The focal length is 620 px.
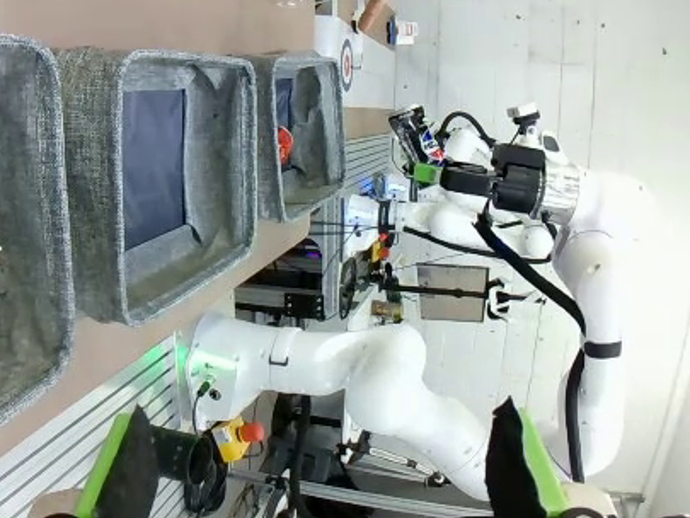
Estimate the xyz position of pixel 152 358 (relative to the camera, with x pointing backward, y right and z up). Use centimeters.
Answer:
(-92.1, -29.7, -15.6)

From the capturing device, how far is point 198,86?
66.0cm

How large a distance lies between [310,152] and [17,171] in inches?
27.40

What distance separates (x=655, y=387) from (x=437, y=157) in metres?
3.378

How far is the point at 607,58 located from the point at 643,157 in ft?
1.937

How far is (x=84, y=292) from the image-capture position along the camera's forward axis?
1.493 feet

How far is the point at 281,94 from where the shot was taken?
94.5 cm

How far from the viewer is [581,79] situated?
3248 millimetres

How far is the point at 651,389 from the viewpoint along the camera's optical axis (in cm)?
350.5

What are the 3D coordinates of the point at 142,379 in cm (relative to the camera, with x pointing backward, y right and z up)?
(-90.0, -30.8, -18.5)

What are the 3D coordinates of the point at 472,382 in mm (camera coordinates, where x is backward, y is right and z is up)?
(-3861, 826, -785)

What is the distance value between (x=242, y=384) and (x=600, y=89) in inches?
117.28

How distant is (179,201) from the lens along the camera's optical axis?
2.193 ft

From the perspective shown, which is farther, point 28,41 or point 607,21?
point 607,21

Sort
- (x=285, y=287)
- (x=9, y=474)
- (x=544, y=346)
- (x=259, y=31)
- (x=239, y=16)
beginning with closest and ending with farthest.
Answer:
1. (x=9, y=474)
2. (x=239, y=16)
3. (x=259, y=31)
4. (x=285, y=287)
5. (x=544, y=346)

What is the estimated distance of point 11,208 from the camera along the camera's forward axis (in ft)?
1.204

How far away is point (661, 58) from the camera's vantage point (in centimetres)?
307.5

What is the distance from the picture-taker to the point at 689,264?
3.273m

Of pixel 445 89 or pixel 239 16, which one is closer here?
pixel 239 16

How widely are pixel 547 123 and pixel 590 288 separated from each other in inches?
111.97

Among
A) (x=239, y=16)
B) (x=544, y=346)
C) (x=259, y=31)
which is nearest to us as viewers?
(x=239, y=16)

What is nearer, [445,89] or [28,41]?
[28,41]

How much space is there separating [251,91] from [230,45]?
138 mm
